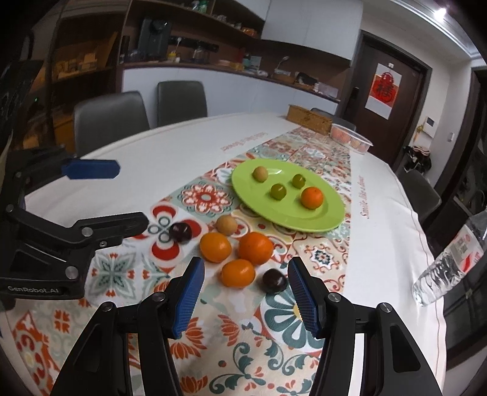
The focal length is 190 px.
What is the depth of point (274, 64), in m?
1.751
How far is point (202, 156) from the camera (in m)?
0.403
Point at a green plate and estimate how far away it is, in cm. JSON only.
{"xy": [286, 212], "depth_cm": 29.8}
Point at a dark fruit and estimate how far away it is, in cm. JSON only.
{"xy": [274, 282], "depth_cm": 18.1}
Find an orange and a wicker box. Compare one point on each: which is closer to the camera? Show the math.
Orange: pixel (256, 248), depth ≈ 19.6 cm
Wicker box: pixel (298, 114), depth ≈ 93.3 cm
Compare the depths: 19.6 < 93.3
Closer: orange
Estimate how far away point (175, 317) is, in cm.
6.7
